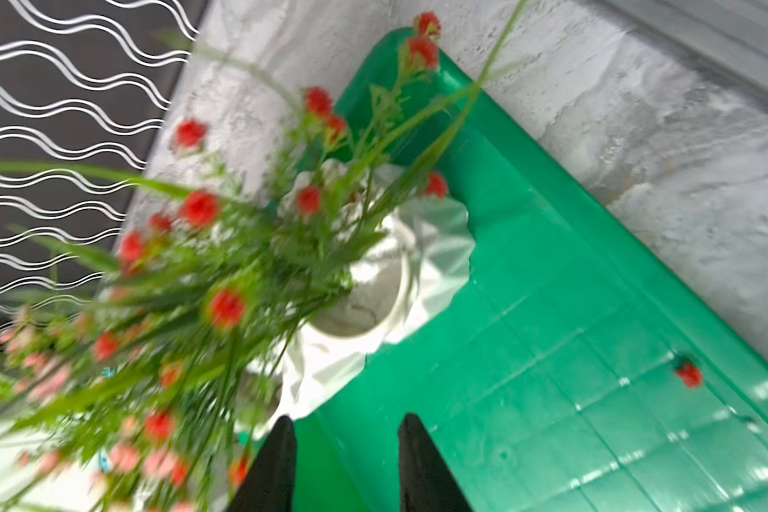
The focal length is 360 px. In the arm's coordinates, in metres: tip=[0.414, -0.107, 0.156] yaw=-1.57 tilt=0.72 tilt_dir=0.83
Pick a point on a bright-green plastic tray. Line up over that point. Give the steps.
Bright-green plastic tray: at (605, 463)
Spot straight below the gripper: (484, 325)
Gap right in the picture ≈ 0.059 m
Gap up in the picture ≈ -0.057 m
Picture right, in the arm's axes = (cos(yaw), sin(yaw)) = (cos(-1.57), sin(-1.57)) = (0.001, -1.000)
Picture up, in the arm's axes = (-sin(yaw), cos(yaw)) = (1.000, 0.001)
Move = gap right × picture right + gap up × picture up = 0.059 × (0.001, -1.000) + (-0.057) × (1.000, 0.001) = (-0.057, -0.059) m
New position = tip + move = (0.414, -0.107) + (-0.057, -0.059) = (0.357, -0.166) m
Distance to move = √((-0.057)² + (-0.059)²) = 0.082 m
Already lined up (within 0.02 m)? 0.082 ≥ 0.02, so no
